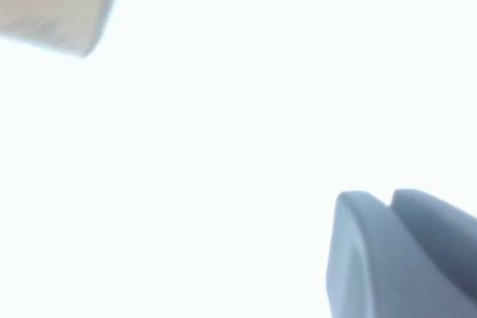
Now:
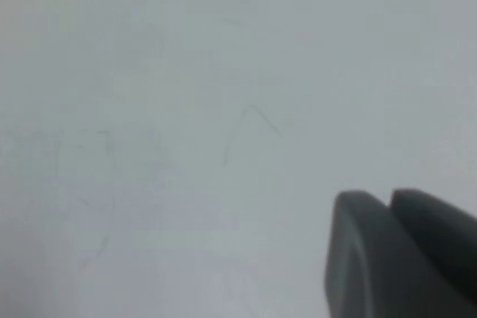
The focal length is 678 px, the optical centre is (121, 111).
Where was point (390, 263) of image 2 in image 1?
on the gripper
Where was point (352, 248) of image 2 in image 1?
on the gripper
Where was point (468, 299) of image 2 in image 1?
on the gripper
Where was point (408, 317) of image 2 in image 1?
on the gripper
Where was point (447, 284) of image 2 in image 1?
on the gripper
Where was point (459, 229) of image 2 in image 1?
on the gripper
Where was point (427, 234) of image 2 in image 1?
on the gripper
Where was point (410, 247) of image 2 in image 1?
on the gripper
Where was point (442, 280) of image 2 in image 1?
on the gripper
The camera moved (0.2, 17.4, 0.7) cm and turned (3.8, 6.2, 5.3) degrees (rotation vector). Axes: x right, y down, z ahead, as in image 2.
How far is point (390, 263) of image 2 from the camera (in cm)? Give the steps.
Same point in image 1: it moves with the camera, so can't triangulate
Depth by eye ≈ 9.1 cm
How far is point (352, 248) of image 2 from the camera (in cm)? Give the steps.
Same point in image 1: it moves with the camera, so can't triangulate
Depth by eye ≈ 10.6 cm
